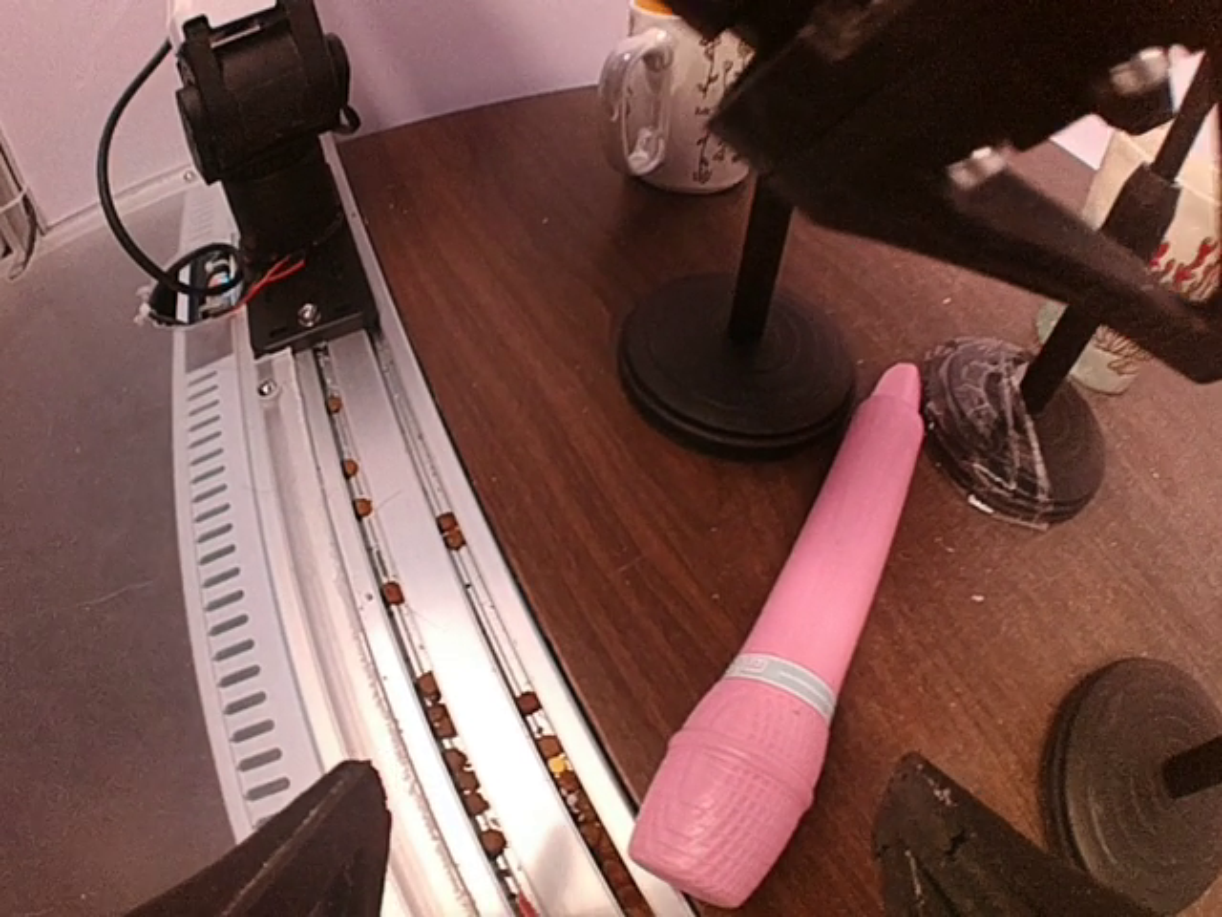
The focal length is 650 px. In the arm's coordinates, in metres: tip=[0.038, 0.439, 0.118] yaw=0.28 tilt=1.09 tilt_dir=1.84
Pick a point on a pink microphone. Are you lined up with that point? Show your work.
Pink microphone: pixel (732, 791)
Where the gripper would land if it went straight down: (626, 841)
Offset right in the picture ≈ 0.027 m
Offset up in the picture ≈ 0.011 m
Picture right, in the arm's axes = (cos(yaw), sin(yaw)) = (cos(0.28), sin(0.28)) = (0.961, 0.276)
Picture up, in the arm's axes = (-sin(yaw), cos(yaw)) = (-0.276, 0.961)
Move = offset right * picture right + offset up * picture up = 0.027 * (0.961, 0.276) + 0.011 * (-0.276, 0.961) = (0.023, 0.018) m
Goal = tip + move = (0.038, 0.439) + (0.023, 0.018) = (0.061, 0.457) m
Length of the move = sqrt(0.023^2 + 0.018^2) = 0.029 m
Lined up (within 0.02 m)? 0.029 >= 0.02, so no
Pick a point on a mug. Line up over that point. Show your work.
Mug: pixel (663, 85)
Where the gripper would land if it went straight down: (626, 841)
Offset right in the picture ≈ 0.027 m
Offset up in the picture ≈ 0.363 m
Picture right, in the arm's axes = (cos(yaw), sin(yaw)) = (cos(0.28), sin(0.28)) = (0.961, 0.276)
Picture up, in the arm's axes = (-sin(yaw), cos(yaw)) = (-0.276, 0.961)
Move = offset right * picture right + offset up * picture up = 0.027 * (0.961, 0.276) + 0.363 * (-0.276, 0.961) = (-0.074, 0.356) m
Goal = tip + move = (0.038, 0.439) + (-0.074, 0.356) = (-0.036, 0.795) m
Length of the move = sqrt((-0.074)^2 + 0.356^2) = 0.364 m
Already lined up (within 0.02 m)? 0.364 >= 0.02, so no
